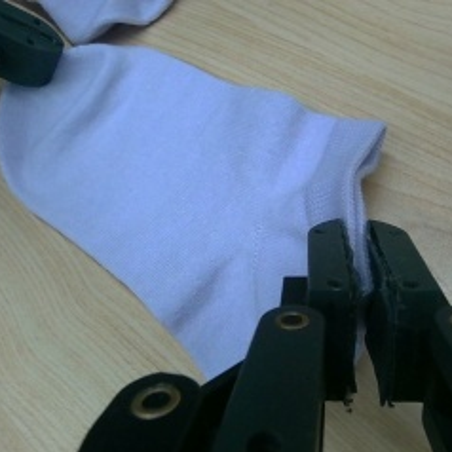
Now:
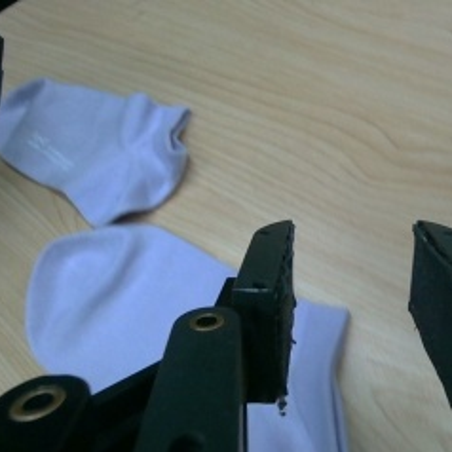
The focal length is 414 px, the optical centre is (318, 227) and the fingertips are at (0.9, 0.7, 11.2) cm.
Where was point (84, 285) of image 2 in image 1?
[60, 110]
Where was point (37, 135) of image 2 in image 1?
out of view
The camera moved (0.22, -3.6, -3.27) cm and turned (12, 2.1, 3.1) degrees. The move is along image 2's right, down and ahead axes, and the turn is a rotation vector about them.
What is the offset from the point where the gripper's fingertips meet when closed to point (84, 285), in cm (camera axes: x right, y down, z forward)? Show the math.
Same point in image 1: (60, 110)
Lens distortion: small
With the camera's turn undone = (60, 110) rotated by (-12, -2.1, -3.1) degrees = (44, 212)
Shift in y = 212 - 285 = -73 px
Pixels from centre = 212 - 227 = -15 px
Depth = (focal length · move down - pixels from centre · move ahead) / shift = (414 · (-3.6) - (-15) · (-3.27)) / (-73) = (-1490.4 - 49.05) / (-73) = -1539.45 / (-73) = 21.1 cm
Right of the camera = (x - centre x) · depth / focal length = (84 - 318) · 21.1 / 414 = -11.9 cm
Down from the camera = (y - centre y) · depth / focal length = (285 - 227) · 21.1 / 414 = 3.0 cm
From the fingertips = (right, down, depth) - fingertips = (-11.9, 3.0, 21.1) - (0.9, 0.7, 11.2) = (-12.8, 2.3, 9.9) cm
Between the fingers? no
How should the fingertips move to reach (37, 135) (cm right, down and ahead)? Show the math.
Same point in image 1: out of view, so can't triangulate
Depth by eye ≈ 27.7 cm
Right of the camera ≈ -19.0 cm
Down from the camera ≈ -6.2 cm
From the fingertips = (right, down, depth) - fingertips = (-19.0, -6.2, 27.7) - (0.9, 0.7, 11.2) = (-19.9, -6.9, 16.5) cm
Between the fingers? no
